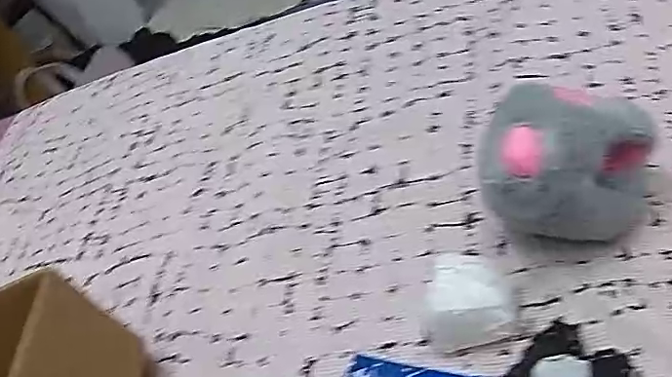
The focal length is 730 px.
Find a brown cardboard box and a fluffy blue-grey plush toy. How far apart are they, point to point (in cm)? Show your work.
Brown cardboard box: pixel (27, 355), depth ≈ 32.1 cm
Fluffy blue-grey plush toy: pixel (564, 157), depth ≈ 31.1 cm
Gap in the image plane ≈ 26.3 cm
Depth gap = 32.1 − 31.1 = 1.0 cm
Straight-line distance = √(gap in the image plane² + depth gap²) = √(26.3² + 1.0²) = 26.3 cm
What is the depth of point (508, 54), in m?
0.48
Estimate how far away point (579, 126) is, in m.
0.31
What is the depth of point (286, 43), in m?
0.64
